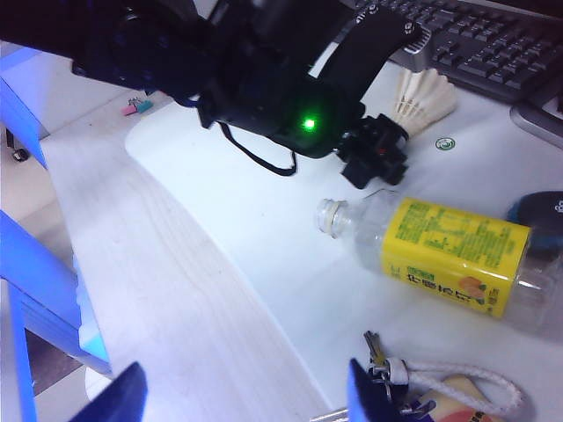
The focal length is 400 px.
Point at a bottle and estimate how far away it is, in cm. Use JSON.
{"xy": [476, 259], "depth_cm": 25.5}
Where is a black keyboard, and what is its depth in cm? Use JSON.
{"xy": [497, 53], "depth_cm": 43.5}
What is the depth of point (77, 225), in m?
0.551
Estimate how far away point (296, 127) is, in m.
0.287
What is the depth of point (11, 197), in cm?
207.7
